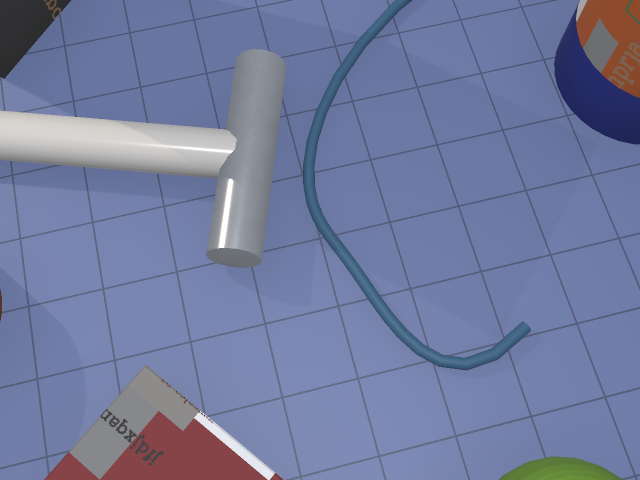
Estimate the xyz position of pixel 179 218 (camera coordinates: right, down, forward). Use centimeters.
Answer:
(-7.1, -1.1, 40.0)

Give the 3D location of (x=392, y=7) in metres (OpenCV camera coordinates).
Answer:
(0.041, -0.130, 0.441)

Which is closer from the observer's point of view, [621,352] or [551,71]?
[621,352]

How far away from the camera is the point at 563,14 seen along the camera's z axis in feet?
1.465

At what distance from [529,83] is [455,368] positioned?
166mm

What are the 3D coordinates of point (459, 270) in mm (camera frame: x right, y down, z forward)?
(69, 15, 390)

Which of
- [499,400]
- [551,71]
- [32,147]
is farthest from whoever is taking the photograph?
[551,71]

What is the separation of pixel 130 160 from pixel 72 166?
0.040m

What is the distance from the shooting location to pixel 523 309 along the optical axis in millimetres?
383

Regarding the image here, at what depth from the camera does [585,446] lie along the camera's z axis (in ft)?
1.178

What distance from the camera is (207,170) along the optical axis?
0.391 metres

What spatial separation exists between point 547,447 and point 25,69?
33.3 cm

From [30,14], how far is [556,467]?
13.53 inches

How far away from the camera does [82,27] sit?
1.450ft

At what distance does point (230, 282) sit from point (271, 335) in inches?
1.33

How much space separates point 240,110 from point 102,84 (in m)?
0.088

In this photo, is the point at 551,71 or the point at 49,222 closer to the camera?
the point at 49,222

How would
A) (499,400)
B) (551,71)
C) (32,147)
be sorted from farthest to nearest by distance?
(551,71)
(32,147)
(499,400)

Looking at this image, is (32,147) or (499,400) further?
(32,147)

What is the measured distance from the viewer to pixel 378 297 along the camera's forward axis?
37.9 centimetres

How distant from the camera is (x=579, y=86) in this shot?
0.406 metres

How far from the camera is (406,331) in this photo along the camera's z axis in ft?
1.223

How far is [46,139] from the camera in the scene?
38.9cm
